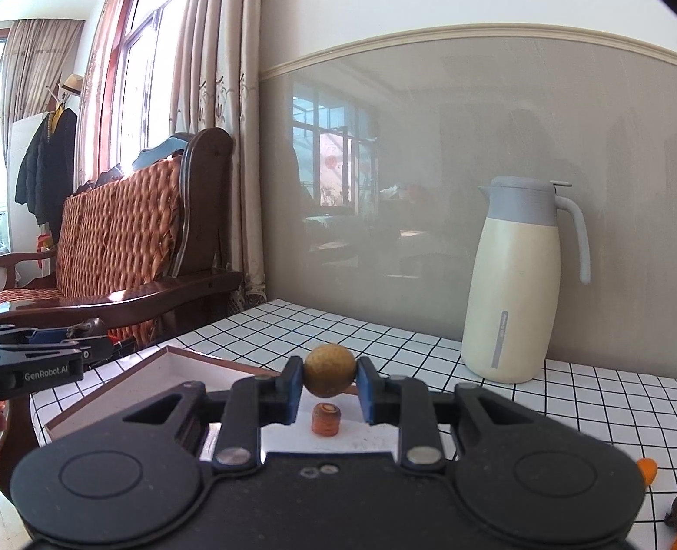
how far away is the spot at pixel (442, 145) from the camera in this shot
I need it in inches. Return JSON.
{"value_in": 19.7}
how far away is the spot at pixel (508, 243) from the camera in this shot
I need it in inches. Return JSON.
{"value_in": 14.1}
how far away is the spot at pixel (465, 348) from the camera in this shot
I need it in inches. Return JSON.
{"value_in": 16.9}
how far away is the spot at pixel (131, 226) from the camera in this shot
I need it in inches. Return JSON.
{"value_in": 29.1}
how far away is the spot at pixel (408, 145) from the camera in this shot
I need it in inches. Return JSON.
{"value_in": 20.9}
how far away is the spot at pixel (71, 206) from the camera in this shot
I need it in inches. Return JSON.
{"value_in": 50.3}
